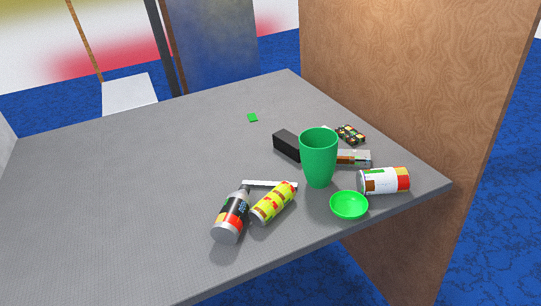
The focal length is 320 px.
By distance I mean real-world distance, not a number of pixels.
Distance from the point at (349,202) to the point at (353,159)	6.0 in
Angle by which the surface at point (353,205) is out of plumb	90°
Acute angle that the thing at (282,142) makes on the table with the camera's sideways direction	52°
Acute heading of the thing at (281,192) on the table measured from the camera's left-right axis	50°
